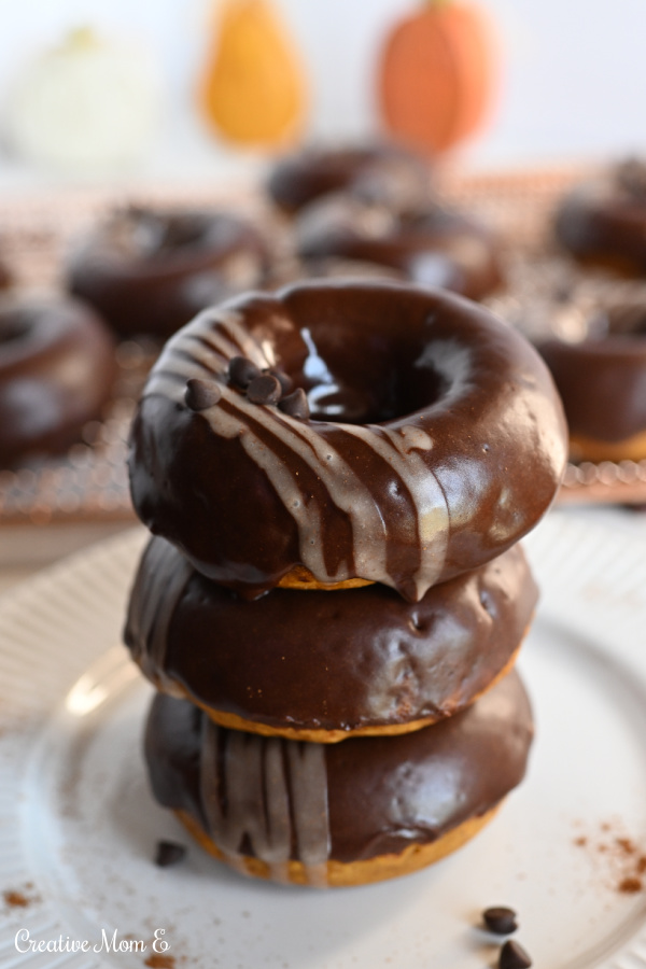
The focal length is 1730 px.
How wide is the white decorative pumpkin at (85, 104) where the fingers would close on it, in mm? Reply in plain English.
The real-world width of the white decorative pumpkin at (85, 104) is close to 80 mm.
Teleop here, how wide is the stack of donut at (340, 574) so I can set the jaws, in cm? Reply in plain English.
The span of the stack of donut at (340, 574) from edge to edge is 7.4 cm.
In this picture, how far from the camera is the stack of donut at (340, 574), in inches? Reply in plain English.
In camera coordinates, the stack of donut at (340, 574) has a depth of 12.1 in.
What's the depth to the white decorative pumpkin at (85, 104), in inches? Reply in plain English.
From where the picture was taken, the white decorative pumpkin at (85, 104) is about 33.0 in away.
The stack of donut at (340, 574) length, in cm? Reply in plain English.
The true length of the stack of donut at (340, 574), not its pixel size, is 11.4 cm.
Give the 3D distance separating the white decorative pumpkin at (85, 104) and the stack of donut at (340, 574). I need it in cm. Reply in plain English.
Going straight from the white decorative pumpkin at (85, 104) to the stack of donut at (340, 574) covers 58.0 cm.
